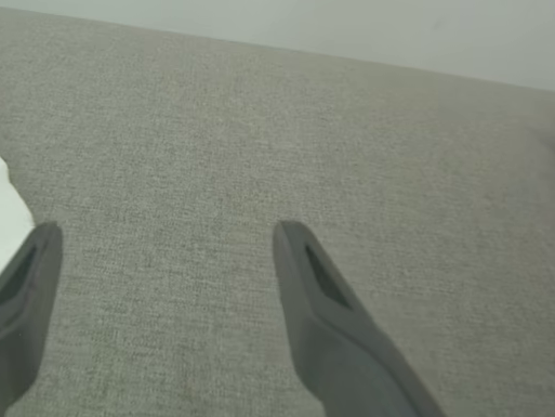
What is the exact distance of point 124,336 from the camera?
0.18 metres

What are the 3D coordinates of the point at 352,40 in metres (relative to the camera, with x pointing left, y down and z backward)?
(-0.084, -0.194, -0.644)

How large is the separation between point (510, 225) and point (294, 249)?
0.21m

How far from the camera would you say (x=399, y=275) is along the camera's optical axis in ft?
0.79

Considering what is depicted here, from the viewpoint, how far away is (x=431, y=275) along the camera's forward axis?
24.5 cm

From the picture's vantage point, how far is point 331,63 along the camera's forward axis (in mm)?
424

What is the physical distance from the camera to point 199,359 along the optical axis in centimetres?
18.5

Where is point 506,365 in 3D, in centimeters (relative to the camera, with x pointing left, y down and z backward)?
(-8.7, 6.1, -22.0)

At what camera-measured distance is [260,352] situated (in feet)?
0.64

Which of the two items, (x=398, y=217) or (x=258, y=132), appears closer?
(x=398, y=217)

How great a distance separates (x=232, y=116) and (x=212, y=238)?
0.356ft

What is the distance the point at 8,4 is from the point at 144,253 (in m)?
0.51

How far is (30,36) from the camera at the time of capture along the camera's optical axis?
1.191 ft

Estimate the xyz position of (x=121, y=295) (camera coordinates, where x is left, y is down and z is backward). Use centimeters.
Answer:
(5.9, 3.4, -19.5)

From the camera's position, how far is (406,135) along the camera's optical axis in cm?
34.1

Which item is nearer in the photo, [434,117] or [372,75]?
[434,117]

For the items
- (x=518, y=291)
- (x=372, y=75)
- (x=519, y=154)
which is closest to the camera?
(x=518, y=291)

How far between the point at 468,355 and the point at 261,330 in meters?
0.08

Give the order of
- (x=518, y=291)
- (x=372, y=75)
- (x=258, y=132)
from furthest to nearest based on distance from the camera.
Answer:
(x=372, y=75), (x=258, y=132), (x=518, y=291)

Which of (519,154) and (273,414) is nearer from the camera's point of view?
(273,414)

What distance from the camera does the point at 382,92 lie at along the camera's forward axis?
39.4 centimetres

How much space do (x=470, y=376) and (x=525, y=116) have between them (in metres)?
0.26

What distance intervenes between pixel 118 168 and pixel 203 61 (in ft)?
0.51
